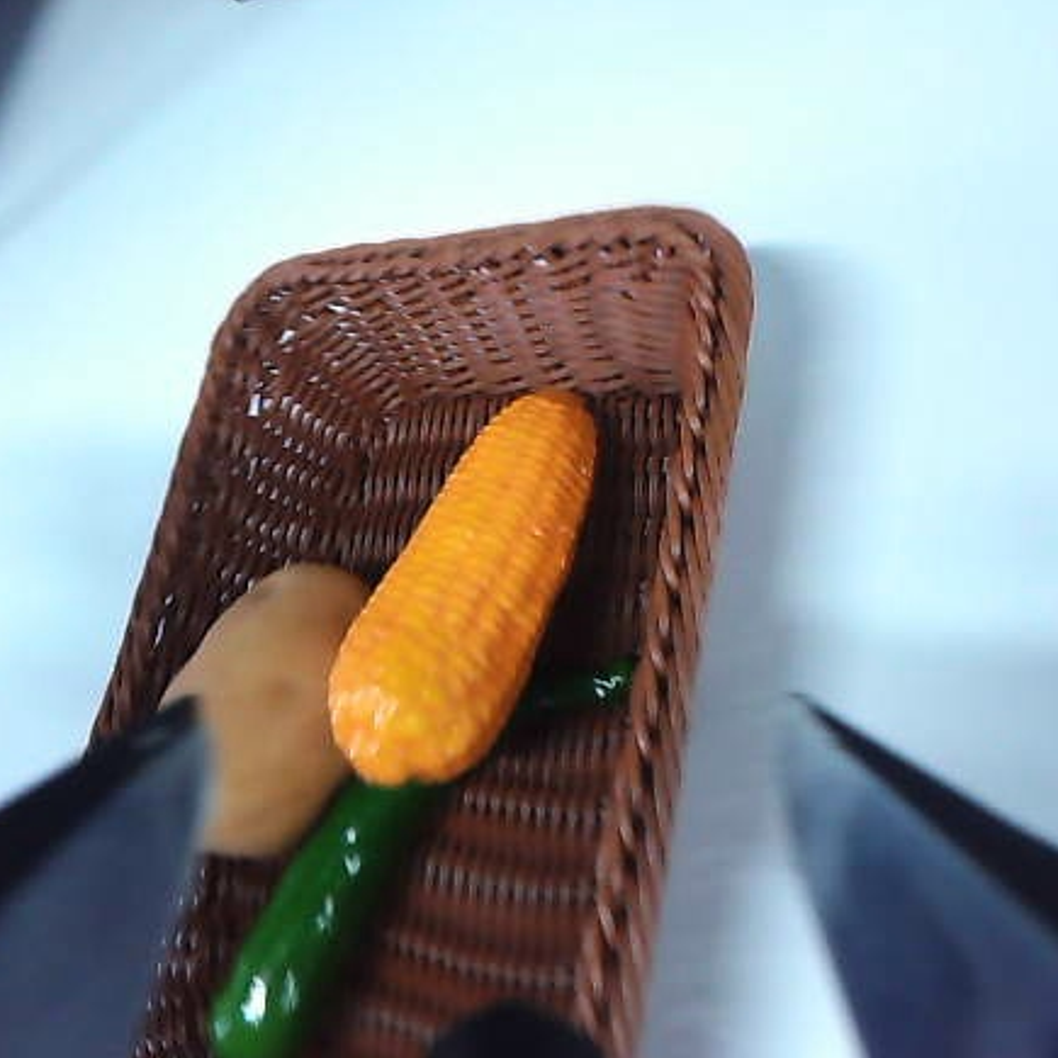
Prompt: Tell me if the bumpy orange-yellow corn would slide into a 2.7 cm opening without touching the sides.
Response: no

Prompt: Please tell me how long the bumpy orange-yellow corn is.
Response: 13.0 cm

